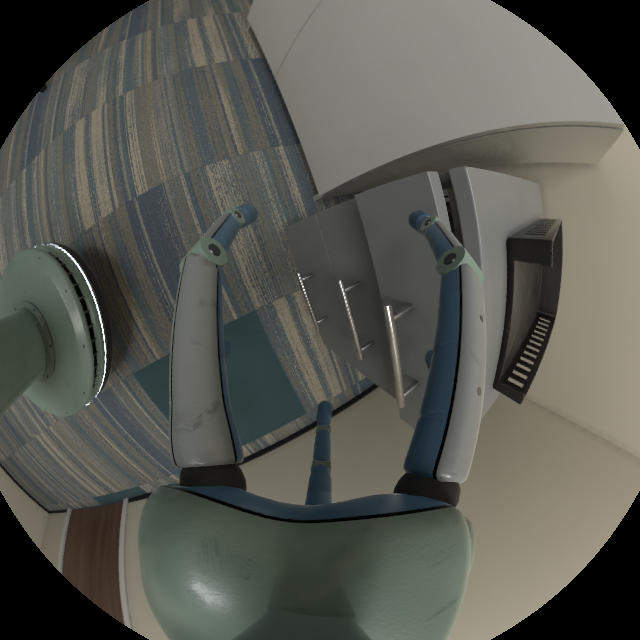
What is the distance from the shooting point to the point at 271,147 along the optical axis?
55.0 cm

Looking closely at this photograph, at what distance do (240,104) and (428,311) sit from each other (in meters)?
0.853

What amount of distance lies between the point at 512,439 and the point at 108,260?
145.8 cm

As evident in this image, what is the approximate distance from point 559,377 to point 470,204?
0.818 metres

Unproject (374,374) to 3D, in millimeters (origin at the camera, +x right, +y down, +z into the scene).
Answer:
(131, 131, 503)

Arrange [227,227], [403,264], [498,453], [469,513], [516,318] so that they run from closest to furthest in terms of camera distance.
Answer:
[227,227] < [403,264] < [516,318] < [469,513] < [498,453]

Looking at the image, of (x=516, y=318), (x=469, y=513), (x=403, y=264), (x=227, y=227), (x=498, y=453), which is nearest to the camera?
(x=227, y=227)

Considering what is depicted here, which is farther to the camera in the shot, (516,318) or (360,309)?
(360,309)

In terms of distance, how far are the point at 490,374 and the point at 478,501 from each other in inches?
20.62

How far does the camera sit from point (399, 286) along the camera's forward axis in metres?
0.252

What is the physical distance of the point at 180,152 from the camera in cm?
43.3

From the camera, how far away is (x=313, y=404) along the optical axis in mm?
884

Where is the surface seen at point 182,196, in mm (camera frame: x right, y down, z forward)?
(-408, -366, 486)

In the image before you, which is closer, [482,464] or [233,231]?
[233,231]

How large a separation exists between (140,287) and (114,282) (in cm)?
10.0

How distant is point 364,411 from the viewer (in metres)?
0.890

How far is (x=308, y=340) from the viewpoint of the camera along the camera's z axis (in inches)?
31.26

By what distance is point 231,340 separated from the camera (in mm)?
670

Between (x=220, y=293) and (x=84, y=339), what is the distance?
50.2 centimetres

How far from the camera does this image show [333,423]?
0.882 metres

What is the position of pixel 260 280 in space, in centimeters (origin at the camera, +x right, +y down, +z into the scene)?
(-18.8, -12.5, 66.4)

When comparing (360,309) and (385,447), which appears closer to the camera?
(360,309)

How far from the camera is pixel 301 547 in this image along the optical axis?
0.018 meters
